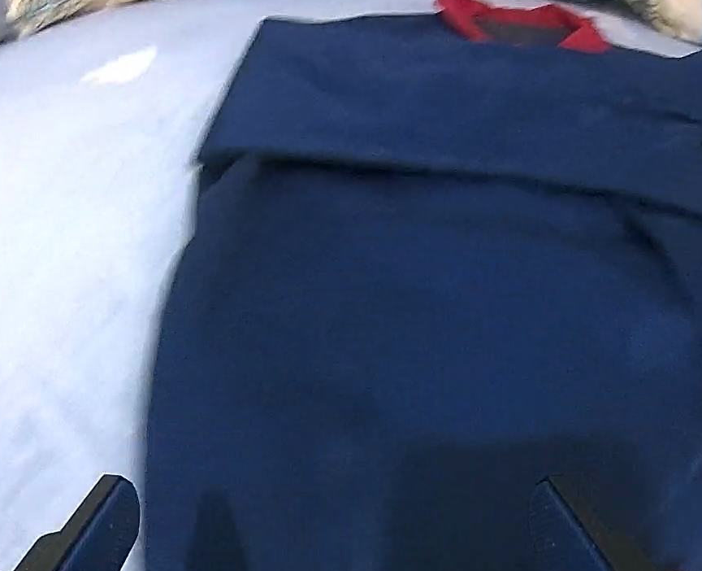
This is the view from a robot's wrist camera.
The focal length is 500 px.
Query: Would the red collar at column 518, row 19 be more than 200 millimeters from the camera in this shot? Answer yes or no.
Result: yes
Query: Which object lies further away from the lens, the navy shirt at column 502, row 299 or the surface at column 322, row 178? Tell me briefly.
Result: The surface at column 322, row 178 is further.
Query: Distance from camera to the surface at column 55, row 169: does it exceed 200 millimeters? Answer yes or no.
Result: yes
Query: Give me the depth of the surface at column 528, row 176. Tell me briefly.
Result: That's 260 millimeters.
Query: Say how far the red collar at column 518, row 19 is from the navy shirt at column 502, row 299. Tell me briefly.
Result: Best guess: 426 millimeters.
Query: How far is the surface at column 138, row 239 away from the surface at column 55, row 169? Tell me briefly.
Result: It's about 121 millimeters.
